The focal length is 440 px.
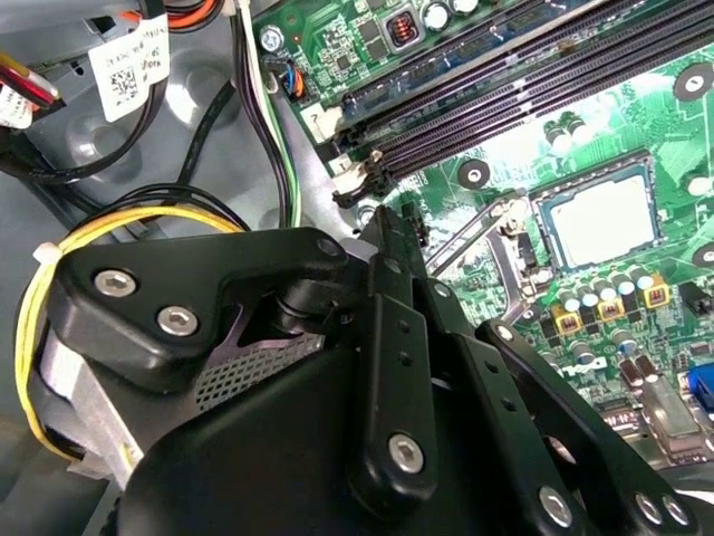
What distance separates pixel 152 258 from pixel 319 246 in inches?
1.72

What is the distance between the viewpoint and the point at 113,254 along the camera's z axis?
0.079 metres

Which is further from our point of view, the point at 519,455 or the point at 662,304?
the point at 662,304

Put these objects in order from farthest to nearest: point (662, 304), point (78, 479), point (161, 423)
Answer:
1. point (662, 304)
2. point (78, 479)
3. point (161, 423)

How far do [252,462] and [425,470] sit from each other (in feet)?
0.081

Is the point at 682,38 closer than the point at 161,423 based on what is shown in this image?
No

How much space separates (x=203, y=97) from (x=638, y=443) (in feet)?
0.879

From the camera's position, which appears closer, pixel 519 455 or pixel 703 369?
pixel 519 455

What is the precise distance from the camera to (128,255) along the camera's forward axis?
80 mm

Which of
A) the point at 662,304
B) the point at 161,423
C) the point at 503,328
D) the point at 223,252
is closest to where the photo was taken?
the point at 161,423

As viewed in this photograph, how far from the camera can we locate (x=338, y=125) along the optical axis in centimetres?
13.1

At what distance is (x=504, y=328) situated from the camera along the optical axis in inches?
4.95

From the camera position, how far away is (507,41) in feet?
0.374

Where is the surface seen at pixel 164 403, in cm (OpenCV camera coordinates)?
(-3.1, 2.3, 7.2)

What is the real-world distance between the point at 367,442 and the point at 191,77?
0.496 ft

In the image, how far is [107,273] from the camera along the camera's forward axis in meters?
0.074

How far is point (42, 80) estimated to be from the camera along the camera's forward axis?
10.4 centimetres

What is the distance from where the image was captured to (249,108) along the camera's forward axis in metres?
0.153

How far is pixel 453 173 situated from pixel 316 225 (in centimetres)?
6.3

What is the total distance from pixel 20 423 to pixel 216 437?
121 mm

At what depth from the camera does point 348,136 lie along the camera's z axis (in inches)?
5.78

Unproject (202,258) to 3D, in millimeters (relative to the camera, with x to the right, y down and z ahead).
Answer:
(-31, -1, 89)

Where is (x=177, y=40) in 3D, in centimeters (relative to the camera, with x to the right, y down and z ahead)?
(-6.3, -7.9, 15.4)
